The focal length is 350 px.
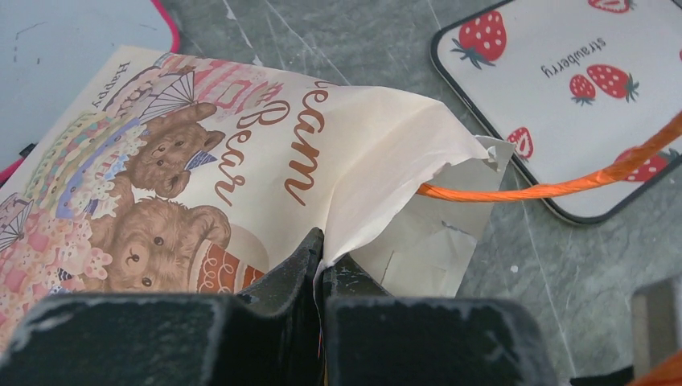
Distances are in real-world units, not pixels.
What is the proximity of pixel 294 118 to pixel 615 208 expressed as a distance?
34.8cm

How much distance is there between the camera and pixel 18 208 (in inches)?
8.73

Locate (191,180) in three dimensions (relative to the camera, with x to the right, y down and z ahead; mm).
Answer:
(-77, -8, 179)

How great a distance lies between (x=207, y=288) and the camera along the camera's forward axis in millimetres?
163

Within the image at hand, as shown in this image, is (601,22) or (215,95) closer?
(215,95)

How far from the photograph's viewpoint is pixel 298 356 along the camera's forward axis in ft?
0.220

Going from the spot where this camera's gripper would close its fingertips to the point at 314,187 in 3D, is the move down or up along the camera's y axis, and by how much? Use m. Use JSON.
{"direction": "up", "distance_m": 0.021}

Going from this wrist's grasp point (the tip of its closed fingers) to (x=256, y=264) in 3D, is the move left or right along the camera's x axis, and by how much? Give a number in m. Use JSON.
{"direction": "left", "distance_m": 0.033}

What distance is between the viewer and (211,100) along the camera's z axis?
0.698ft

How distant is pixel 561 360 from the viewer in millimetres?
305

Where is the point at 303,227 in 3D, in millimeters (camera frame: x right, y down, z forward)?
(-17, 15, 161)

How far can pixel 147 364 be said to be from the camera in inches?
1.20

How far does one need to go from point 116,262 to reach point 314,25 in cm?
33.4

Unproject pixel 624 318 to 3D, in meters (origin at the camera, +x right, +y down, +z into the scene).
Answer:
(0.267, 0.116, 0.322)

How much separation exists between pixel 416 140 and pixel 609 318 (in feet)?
1.052

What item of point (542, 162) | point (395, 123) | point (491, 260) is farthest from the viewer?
point (542, 162)

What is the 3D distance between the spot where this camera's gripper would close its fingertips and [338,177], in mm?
28

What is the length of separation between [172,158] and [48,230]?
8.8 centimetres

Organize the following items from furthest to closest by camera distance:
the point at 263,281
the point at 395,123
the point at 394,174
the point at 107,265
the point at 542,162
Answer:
the point at 542,162 > the point at 107,265 > the point at 395,123 > the point at 394,174 > the point at 263,281

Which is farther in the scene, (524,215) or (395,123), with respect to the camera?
(524,215)

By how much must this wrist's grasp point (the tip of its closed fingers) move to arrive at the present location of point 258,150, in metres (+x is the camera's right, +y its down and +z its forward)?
(-0.035, -0.040, 0.025)

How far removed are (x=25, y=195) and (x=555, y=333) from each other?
43.0 centimetres

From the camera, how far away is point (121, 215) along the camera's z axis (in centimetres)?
18.5

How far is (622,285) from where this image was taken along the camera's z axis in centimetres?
33.3

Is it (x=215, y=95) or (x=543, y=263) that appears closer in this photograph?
(x=215, y=95)

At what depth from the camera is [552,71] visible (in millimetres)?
410

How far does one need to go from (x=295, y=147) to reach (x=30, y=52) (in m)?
0.262
